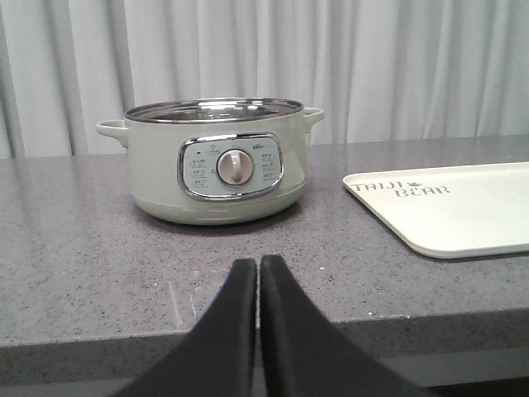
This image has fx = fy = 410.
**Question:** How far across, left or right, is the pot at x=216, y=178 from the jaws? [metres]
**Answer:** left 0.036 m

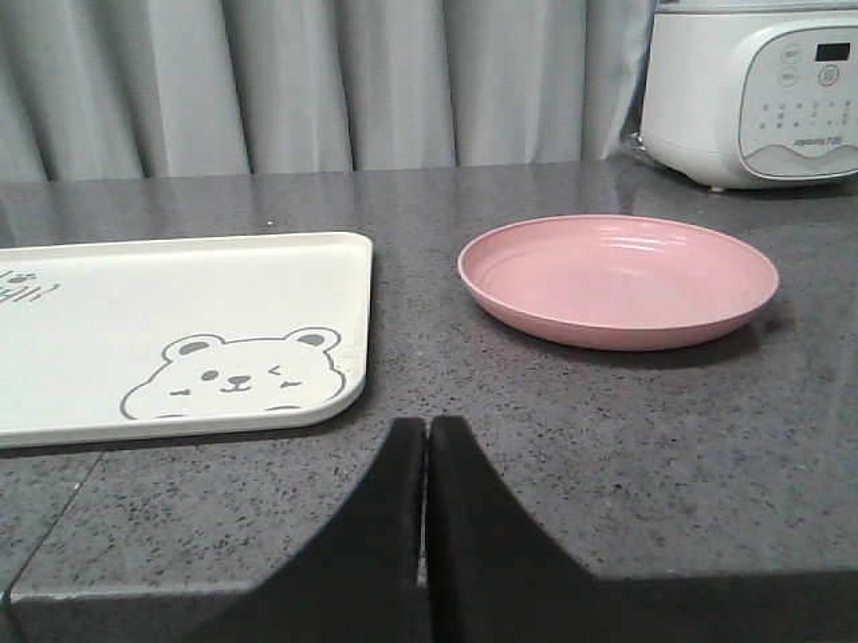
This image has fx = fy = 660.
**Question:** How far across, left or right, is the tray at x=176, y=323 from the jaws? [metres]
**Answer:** left 0.160 m

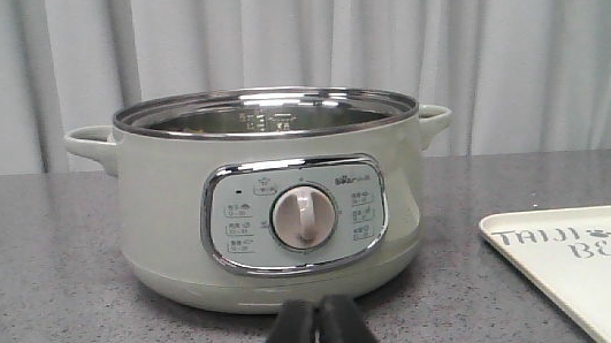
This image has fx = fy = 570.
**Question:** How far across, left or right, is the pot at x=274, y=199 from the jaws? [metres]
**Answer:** left 0.019 m

